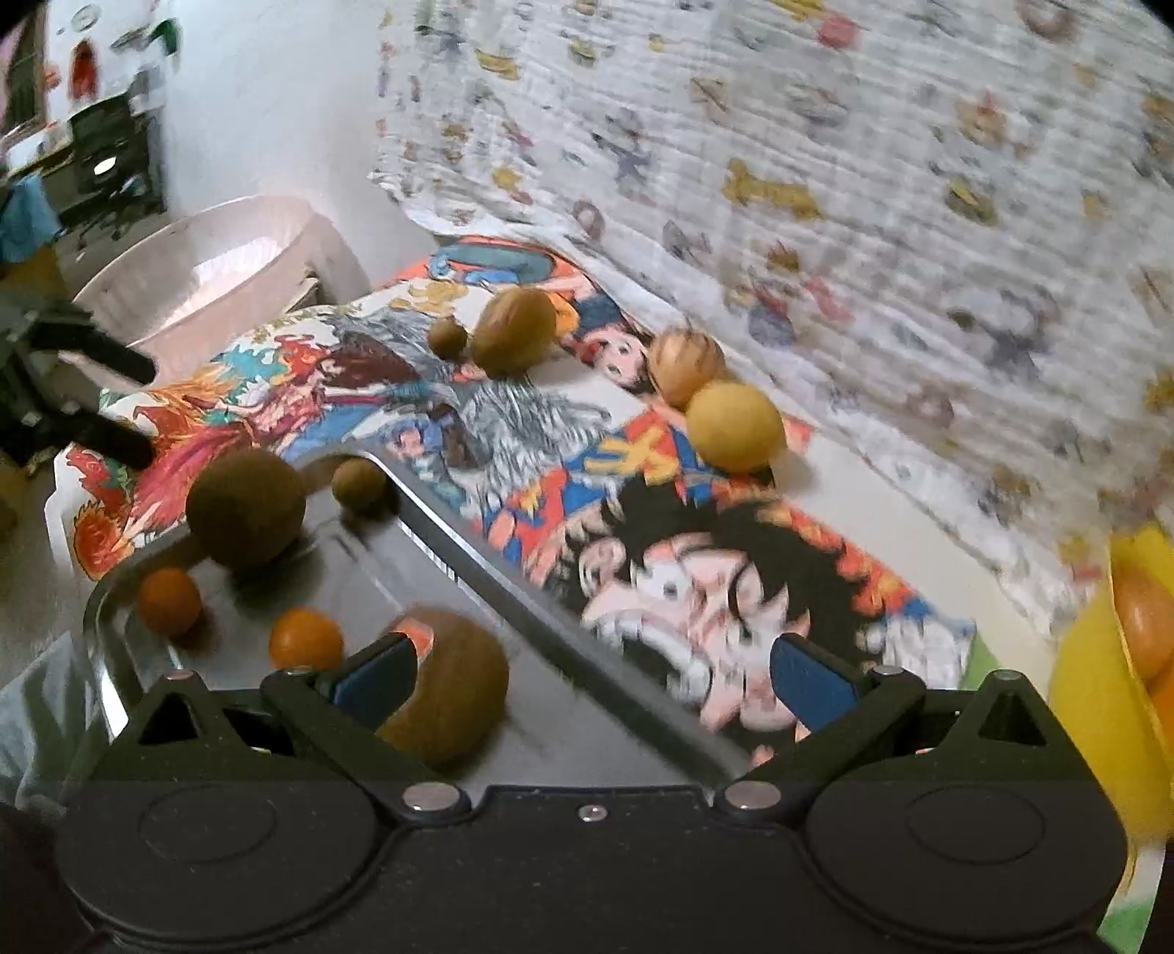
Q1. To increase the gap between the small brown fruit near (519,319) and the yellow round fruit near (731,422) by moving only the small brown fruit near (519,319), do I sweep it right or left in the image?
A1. left

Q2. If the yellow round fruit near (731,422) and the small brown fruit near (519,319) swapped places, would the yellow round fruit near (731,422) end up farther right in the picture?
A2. no

